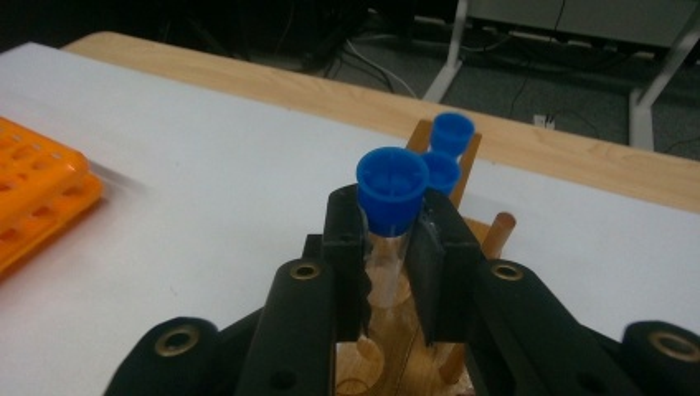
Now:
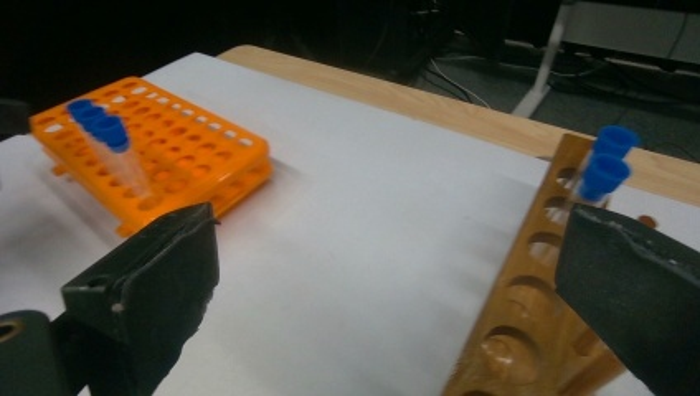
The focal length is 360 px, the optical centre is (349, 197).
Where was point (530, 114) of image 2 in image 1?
[445, 90]
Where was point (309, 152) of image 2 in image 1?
[161, 159]
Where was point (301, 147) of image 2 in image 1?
[151, 154]
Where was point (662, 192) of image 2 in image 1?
[543, 168]
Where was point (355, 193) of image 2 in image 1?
[211, 206]
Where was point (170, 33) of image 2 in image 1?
[29, 20]
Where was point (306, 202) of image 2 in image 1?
[149, 223]
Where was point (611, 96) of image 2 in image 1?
[516, 68]
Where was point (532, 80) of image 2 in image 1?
[445, 56]
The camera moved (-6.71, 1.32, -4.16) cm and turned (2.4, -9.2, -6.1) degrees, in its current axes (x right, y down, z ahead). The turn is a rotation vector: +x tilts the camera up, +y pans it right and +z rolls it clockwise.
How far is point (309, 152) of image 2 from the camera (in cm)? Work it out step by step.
Same point in image 1: (161, 159)
Lens distortion: small
Without the rotation = (161, 159) rotated by (-2.4, 9.2, 6.1) degrees = (234, 161)
Parallax in x = 234 - 309 = -75 px
Pixels from centre = 234 - 349 = -115 px
Depth = (focal length * move right - pixels from centre * move ahead) / parallax = (360 * (-6.71) - (-115) * (-4.16)) / (-75) = (-2415.6 - 478.4) / (-75) = -2894 / (-75) = 38.6 cm
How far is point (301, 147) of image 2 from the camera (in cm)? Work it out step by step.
Same point in image 1: (151, 154)
Lens distortion: small
Without the rotation = (151, 154) rotated by (-2.4, 9.2, 6.1) degrees = (226, 155)
Parallax in x = 226 - 301 = -75 px
Pixels from centre = 226 - 349 = -123 px
Depth = (focal length * move right - pixels from centre * move ahead) / parallax = (360 * (-6.71) - (-123) * (-4.16)) / (-75) = (-2415.6 - 511.68) / (-75) = -2927.28 / (-75) = 39.0 cm
